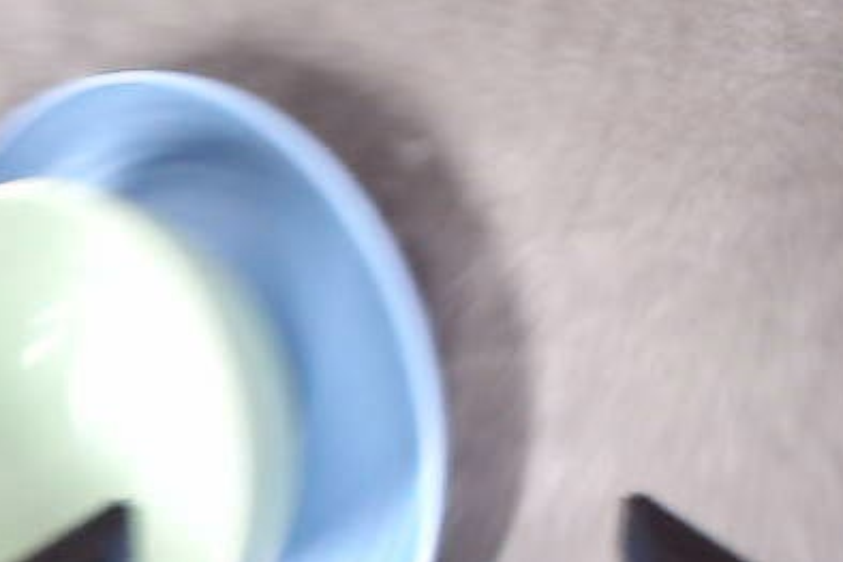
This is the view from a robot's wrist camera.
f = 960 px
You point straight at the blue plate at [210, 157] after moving 1.9 in to the left and 0.4 in up.
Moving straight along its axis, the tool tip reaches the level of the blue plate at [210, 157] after 6.6 in.
